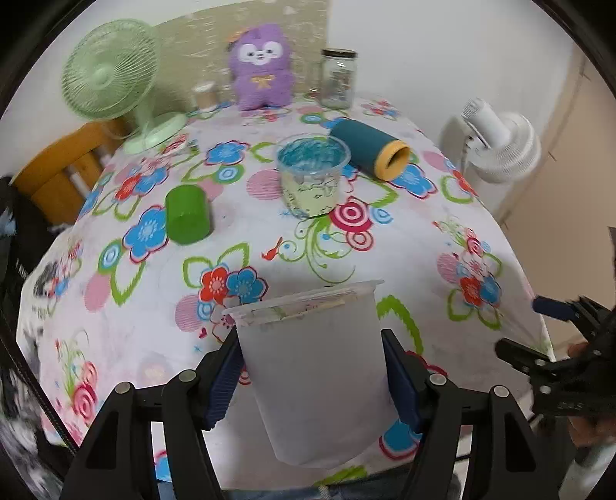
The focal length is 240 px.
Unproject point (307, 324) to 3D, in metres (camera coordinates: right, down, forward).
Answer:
(-0.001, 0.020, 0.083)

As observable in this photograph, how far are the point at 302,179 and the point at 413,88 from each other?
633 mm

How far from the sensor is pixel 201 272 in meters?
0.225

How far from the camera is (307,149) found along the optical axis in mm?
242

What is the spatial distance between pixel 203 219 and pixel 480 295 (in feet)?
1.022

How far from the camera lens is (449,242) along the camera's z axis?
0.250 m

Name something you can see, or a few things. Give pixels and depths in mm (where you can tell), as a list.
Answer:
- purple plush toy (261, 69): 354 mm
- green fan (112, 73)
- counter (346, 253): 238 mm
- clear patterned cup (313, 175)
- glass jar (339, 78)
- frosted plastic cup (314, 369): 79 mm

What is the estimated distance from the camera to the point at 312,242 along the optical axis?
0.804 ft

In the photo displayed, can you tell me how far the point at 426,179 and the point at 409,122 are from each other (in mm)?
227

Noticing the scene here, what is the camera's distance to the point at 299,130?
14.68 inches

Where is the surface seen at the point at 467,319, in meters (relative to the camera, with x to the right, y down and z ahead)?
(0.161, 0.053, 0.201)

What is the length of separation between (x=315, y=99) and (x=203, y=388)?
0.610 metres

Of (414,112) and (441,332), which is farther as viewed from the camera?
(414,112)

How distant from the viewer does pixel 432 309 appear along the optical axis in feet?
0.682

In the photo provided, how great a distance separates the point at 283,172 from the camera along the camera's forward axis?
0.211 m

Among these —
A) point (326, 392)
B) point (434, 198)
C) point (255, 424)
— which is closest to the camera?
point (326, 392)

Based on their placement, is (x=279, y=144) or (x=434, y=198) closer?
(x=434, y=198)

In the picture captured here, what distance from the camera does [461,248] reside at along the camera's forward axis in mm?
246
